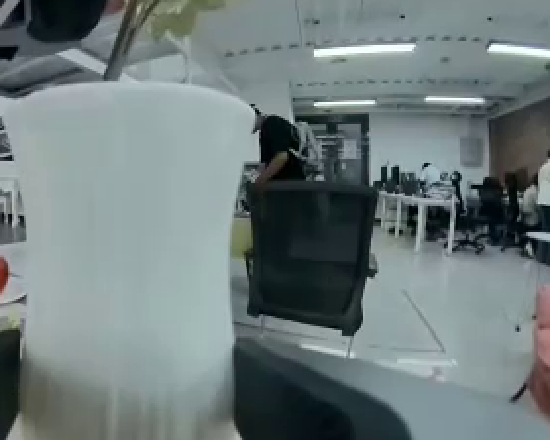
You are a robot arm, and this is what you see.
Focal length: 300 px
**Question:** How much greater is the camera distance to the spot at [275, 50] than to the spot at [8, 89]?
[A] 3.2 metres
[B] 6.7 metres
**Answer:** A

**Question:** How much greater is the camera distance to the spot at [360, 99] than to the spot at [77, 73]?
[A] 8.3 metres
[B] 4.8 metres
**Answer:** B

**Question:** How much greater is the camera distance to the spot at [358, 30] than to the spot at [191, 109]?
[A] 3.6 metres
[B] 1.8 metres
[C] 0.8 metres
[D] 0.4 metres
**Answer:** A

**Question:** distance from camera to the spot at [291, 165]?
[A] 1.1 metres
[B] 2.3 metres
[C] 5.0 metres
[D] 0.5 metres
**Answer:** B

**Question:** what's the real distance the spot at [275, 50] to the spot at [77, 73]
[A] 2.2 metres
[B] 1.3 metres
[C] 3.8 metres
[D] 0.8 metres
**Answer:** C

